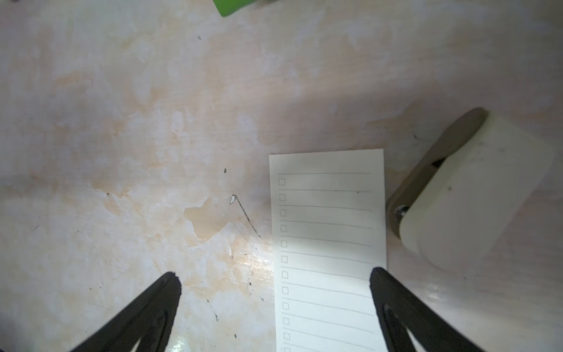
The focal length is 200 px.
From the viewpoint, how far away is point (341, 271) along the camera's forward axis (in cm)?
12.7

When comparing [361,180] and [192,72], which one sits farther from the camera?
[192,72]

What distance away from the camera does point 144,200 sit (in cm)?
18.8

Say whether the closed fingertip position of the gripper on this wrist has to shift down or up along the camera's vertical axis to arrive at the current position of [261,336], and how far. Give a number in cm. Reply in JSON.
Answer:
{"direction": "down", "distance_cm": 6.5}

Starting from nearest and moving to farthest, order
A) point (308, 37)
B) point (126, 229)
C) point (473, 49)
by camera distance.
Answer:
point (473, 49) → point (308, 37) → point (126, 229)

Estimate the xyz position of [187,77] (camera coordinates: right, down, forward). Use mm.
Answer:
(-74, -74, 167)

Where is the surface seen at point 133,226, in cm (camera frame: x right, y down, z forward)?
(-13.9, 5.2, 19.4)

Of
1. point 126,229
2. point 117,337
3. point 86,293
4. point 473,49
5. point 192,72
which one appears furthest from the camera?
point 86,293

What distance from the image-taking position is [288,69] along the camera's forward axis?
5.39 inches

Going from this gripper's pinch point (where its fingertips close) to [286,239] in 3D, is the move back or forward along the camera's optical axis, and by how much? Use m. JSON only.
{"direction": "forward", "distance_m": 0.044}

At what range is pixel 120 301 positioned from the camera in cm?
20.3

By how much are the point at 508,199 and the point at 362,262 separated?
2.88 inches

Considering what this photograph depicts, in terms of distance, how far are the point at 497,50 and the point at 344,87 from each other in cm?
7.4

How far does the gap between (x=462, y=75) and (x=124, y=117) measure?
0.871 feet

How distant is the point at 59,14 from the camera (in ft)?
0.763

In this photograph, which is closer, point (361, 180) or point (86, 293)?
point (361, 180)

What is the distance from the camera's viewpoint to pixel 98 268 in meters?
0.215

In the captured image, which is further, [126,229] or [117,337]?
[126,229]

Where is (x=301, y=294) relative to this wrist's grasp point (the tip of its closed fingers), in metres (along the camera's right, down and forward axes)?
(0.018, 0.030, 0.041)

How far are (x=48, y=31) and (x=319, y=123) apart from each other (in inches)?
13.86

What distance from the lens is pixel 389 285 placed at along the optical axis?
0.081 m

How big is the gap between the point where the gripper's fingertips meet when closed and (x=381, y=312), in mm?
48

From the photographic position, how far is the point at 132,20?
19.0 cm

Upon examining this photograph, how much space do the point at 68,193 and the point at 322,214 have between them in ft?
0.959

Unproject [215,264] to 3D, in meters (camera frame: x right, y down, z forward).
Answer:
(-0.048, 0.071, 0.161)

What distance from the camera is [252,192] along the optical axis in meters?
0.148

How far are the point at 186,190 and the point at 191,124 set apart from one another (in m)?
0.053
